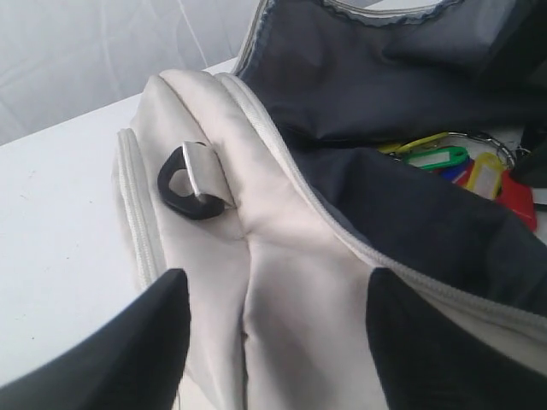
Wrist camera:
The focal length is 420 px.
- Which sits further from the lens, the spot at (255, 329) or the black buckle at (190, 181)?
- The black buckle at (190, 181) is further.
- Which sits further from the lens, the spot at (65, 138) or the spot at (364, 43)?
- The spot at (65, 138) is further.
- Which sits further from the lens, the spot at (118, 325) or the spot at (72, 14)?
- The spot at (72, 14) is further.
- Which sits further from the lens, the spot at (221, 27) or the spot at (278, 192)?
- The spot at (221, 27) is further.
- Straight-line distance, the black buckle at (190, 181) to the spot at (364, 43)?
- Around 28cm, point to point.
